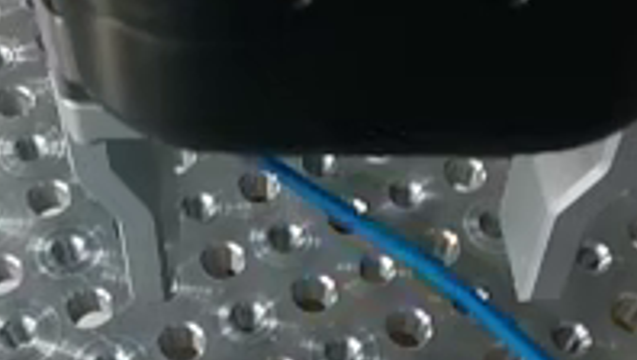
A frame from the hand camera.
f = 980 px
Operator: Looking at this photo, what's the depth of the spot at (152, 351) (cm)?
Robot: I'd say 18.8 cm.
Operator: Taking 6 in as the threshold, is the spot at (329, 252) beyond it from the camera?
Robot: yep
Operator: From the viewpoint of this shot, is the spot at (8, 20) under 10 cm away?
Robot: nope
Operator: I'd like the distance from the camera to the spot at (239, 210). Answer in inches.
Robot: I'd say 8.1 in.
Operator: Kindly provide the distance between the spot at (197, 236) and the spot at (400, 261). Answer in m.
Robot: Estimated: 0.042 m.
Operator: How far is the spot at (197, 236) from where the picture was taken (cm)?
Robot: Around 20.3 cm.
